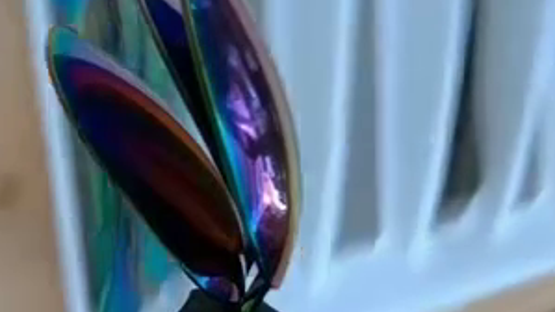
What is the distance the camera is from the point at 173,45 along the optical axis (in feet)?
0.34

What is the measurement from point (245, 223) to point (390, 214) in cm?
21.7

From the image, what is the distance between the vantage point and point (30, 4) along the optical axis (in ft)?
0.65

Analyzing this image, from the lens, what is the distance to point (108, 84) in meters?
0.10

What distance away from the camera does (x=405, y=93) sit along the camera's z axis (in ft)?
0.96

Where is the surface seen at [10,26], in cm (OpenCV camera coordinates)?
(-9.1, -4.5, 19.8)

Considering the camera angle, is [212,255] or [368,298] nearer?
[212,255]

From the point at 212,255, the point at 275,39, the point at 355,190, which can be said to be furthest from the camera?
the point at 355,190

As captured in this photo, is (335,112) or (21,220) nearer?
(21,220)

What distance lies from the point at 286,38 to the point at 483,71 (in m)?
0.12

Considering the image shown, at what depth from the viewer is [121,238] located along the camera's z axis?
0.707ft

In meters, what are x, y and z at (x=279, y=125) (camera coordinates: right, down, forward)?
(0.000, -0.005, 0.101)

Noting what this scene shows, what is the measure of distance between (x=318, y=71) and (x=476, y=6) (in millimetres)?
98

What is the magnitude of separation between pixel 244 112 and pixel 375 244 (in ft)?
0.71

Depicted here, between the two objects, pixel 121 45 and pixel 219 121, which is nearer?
pixel 219 121

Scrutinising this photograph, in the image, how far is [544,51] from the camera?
1.086 ft

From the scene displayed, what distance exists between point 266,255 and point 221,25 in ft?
0.13

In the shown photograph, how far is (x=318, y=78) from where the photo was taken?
267 millimetres

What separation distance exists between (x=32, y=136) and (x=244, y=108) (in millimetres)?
135

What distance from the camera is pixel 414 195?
11.86 inches

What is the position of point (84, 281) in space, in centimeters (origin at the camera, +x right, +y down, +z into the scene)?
(-7.0, 4.5, 20.9)

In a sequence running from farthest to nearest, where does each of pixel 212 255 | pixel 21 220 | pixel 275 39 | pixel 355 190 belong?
1. pixel 355 190
2. pixel 275 39
3. pixel 21 220
4. pixel 212 255

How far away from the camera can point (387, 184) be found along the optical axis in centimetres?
30.0
